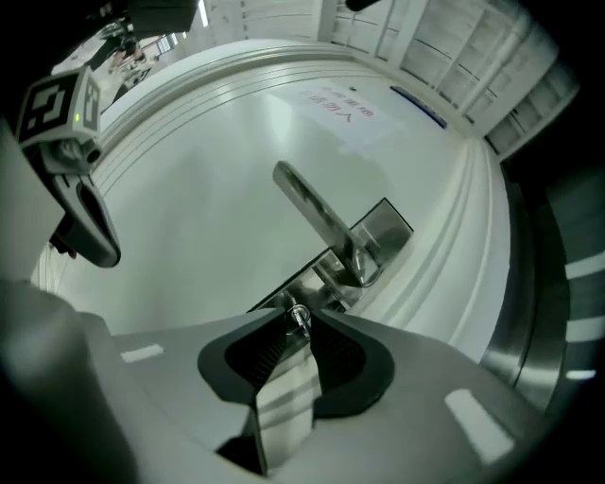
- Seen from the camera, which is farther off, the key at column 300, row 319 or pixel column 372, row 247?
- Pixel column 372, row 247.
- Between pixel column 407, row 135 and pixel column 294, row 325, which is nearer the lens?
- Pixel column 294, row 325.
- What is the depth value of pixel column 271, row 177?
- Around 20.4 centimeters.
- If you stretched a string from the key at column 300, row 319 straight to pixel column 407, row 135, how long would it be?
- Around 47.5 centimeters.
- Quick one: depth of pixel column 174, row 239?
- Around 16.9 centimeters.
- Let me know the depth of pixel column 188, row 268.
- Around 16.3 centimeters.
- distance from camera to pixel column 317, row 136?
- Around 23.3 centimeters.
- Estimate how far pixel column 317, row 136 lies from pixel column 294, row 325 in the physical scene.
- Around 30.7 centimeters.
